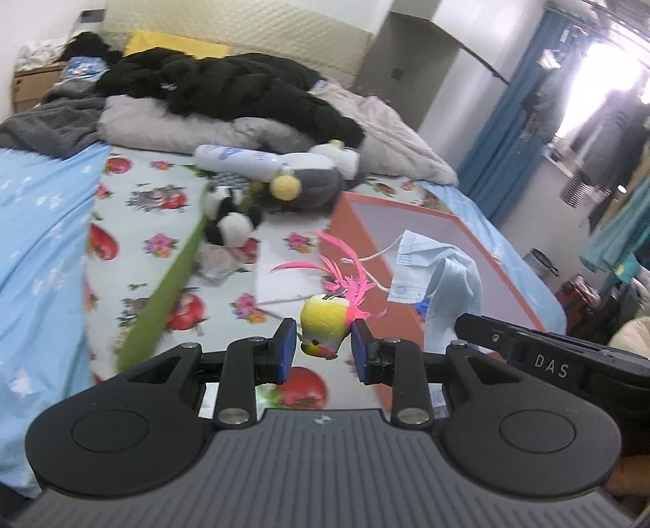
Who is nearer to the camera, the box at (x=502, y=292) or pixel (x=443, y=336)?
Pixel (x=443, y=336) is closest.
Point to a bed, then give the depth in mm.
(x=134, y=228), 434 mm
In terms of distance to the camera, which is greater: pixel (x=539, y=144) or pixel (x=94, y=133)?
pixel (x=539, y=144)
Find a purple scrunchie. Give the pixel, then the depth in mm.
I can't see the purple scrunchie here.
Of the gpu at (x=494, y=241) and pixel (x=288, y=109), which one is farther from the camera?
I can't tell, because I don't see any gpu.
